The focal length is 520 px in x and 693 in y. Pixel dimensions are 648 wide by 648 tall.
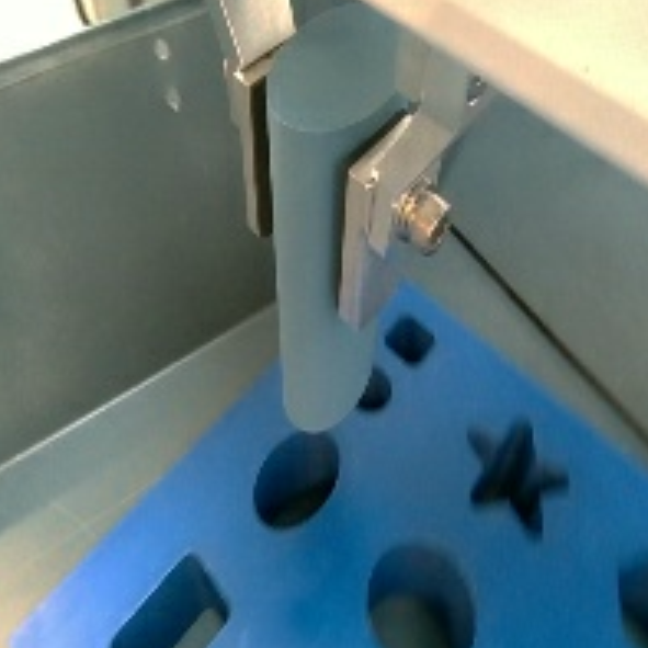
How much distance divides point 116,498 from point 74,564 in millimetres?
33

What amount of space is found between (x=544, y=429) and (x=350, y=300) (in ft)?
0.49

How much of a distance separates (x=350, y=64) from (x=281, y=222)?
1.30 inches

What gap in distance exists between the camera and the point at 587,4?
0.209ft

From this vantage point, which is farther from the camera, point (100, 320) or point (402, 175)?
point (100, 320)

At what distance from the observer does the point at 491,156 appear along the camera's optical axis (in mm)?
373

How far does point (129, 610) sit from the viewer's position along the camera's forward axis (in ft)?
0.65

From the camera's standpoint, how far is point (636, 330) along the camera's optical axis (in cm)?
30.4

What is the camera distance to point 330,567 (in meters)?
0.21

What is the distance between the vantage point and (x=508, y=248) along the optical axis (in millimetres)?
359

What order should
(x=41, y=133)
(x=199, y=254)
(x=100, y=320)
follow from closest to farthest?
(x=41, y=133) < (x=100, y=320) < (x=199, y=254)

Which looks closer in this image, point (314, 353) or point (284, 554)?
point (314, 353)

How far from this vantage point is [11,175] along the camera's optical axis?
0.804 ft

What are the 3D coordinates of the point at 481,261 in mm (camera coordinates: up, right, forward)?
(33, 112, 371)

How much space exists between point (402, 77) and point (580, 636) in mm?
174

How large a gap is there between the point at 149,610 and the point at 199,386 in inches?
4.94

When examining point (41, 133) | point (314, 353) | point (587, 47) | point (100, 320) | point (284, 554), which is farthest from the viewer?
point (100, 320)

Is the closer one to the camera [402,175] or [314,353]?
[402,175]

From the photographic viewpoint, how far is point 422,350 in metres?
0.28

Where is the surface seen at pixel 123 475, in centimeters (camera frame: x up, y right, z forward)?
(-6.4, -11.4, 28.3)

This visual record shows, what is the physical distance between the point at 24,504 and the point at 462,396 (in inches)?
9.41

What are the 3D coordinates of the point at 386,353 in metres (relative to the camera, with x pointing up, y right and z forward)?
(-0.012, 0.032, 0.267)

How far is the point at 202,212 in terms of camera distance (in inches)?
12.00
